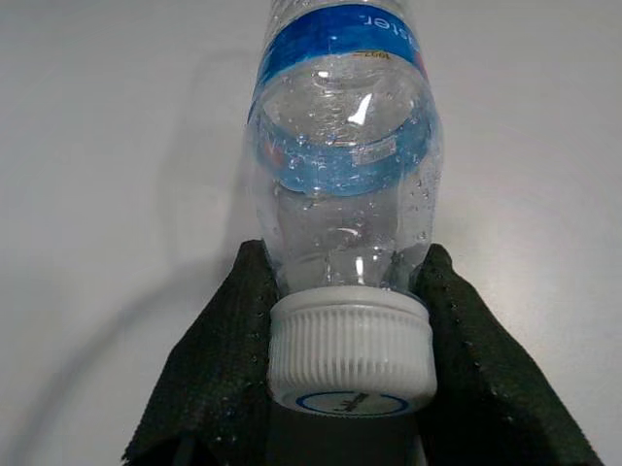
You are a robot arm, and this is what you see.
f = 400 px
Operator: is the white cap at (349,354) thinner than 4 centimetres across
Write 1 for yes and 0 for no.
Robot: 1
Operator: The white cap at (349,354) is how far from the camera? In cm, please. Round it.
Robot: Roughly 6 centimetres.
